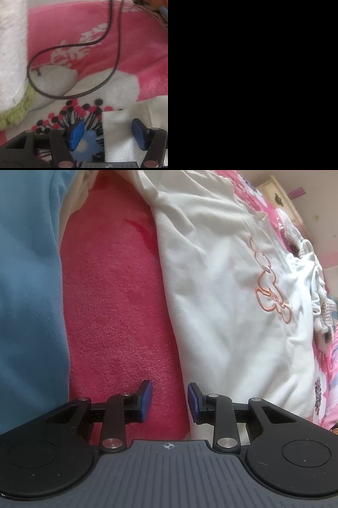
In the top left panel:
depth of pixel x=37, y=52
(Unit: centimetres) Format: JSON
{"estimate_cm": 27.4}
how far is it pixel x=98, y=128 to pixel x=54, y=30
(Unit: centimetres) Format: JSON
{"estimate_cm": 25.3}
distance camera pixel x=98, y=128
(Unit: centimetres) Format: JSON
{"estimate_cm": 15.6}
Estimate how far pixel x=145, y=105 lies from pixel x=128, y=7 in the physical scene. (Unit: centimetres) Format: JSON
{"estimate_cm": 30.1}
